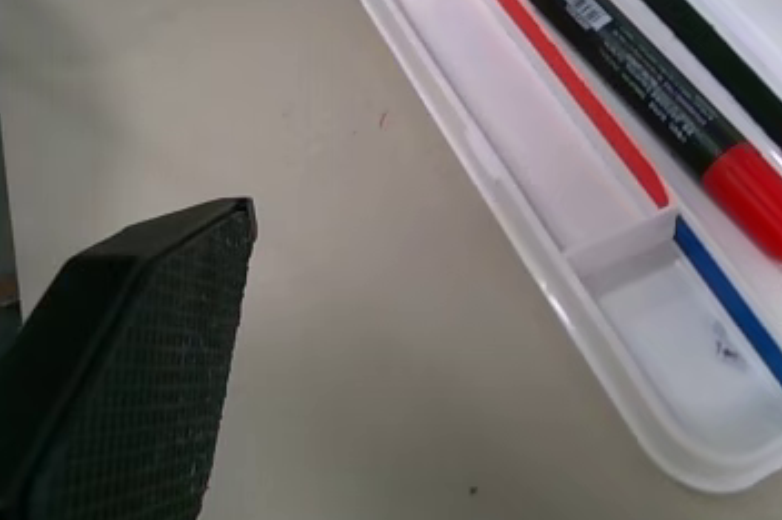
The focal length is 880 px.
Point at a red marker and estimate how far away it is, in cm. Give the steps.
Location: (734, 172)
Edges: (652, 128), (693, 87)
Span in the image = sqrt((693 - 652)^2 + (128 - 87)^2) = 58 px
Actual span ≈ 1.6 cm
Depth = focal length * actual span / span in the image = 880 * 1.6 / 58 = 24.3 cm
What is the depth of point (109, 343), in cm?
6.6
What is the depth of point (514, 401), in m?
0.201
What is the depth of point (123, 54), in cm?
26.4
